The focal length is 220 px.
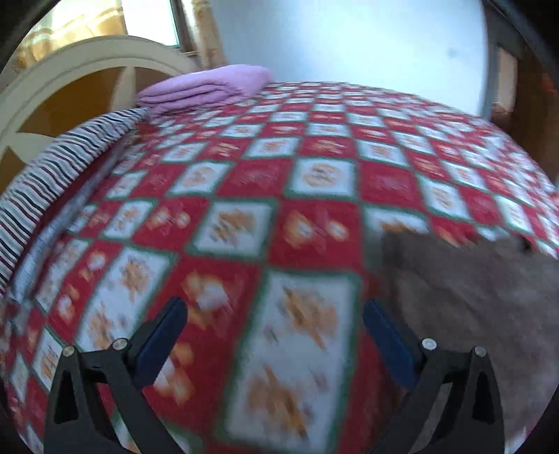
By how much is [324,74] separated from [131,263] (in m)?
1.884

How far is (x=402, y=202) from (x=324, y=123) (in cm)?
29.0

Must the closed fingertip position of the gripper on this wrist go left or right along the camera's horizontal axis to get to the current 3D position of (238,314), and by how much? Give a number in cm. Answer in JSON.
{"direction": "left", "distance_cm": 3.0}

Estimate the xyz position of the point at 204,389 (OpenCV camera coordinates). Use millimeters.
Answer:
(-53, 118, 130)

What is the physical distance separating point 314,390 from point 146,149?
607mm

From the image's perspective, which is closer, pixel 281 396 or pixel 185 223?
pixel 281 396

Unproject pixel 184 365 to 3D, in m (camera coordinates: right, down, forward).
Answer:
(-0.074, 0.105, 0.143)

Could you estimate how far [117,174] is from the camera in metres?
0.399

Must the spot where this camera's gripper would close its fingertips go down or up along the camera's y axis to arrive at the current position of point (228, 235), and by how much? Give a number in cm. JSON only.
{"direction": "up", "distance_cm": 3.7}

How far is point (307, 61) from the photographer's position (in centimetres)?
127.7

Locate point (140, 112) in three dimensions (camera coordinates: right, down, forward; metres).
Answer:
(-0.356, -0.336, 0.418)

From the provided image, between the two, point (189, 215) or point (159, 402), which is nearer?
point (159, 402)

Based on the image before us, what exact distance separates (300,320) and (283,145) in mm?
305

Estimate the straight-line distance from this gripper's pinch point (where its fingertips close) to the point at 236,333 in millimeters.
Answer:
62

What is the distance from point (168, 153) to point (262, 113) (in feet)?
0.914

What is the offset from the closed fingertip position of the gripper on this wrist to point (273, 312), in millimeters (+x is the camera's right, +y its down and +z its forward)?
(1, 28, 42)

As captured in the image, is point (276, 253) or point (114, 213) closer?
point (276, 253)

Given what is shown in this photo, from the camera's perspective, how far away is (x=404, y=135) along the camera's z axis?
1.270ft

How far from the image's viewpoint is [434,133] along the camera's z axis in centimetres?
40.7

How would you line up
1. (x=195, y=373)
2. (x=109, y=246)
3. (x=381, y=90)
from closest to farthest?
1. (x=195, y=373)
2. (x=109, y=246)
3. (x=381, y=90)

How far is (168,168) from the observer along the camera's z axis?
361 millimetres

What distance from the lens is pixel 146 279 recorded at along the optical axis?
7.94 inches

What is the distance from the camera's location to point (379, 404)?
10.8cm

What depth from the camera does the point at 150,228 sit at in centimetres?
25.7

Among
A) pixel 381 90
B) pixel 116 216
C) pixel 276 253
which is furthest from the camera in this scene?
pixel 381 90

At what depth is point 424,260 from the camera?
16.6 cm

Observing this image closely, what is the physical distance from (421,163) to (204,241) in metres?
0.385
